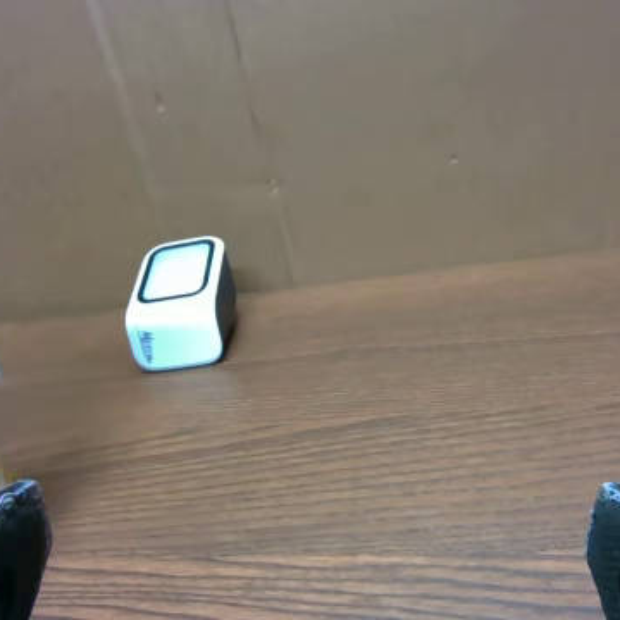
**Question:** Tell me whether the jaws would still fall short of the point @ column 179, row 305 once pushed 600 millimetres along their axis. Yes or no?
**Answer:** no

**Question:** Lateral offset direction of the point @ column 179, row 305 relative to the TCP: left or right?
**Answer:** left

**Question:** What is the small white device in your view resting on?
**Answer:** It is resting on a brown wood-grain surface.

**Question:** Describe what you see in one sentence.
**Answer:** A small white and dark boxy device with rounded corners sits on a wood-grain surface against a plain brownish backdrop, with dark gripper fingertips at the lower corners.

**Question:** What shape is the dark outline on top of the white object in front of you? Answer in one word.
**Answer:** Square

